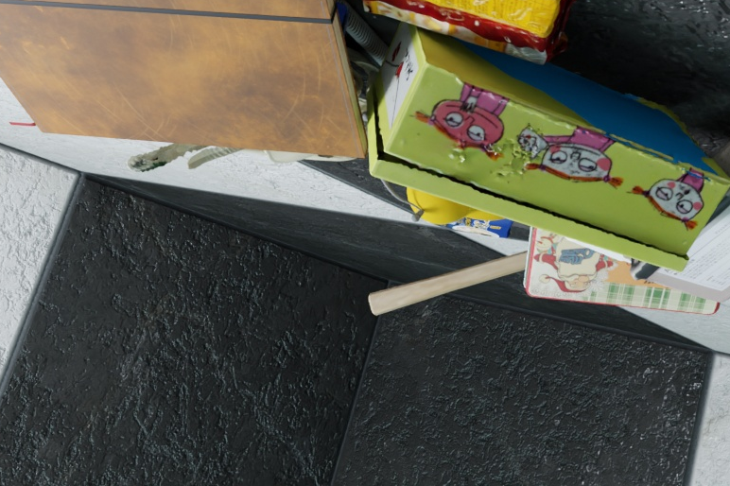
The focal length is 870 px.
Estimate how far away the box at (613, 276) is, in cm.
89.1
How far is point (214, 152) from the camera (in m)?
0.638
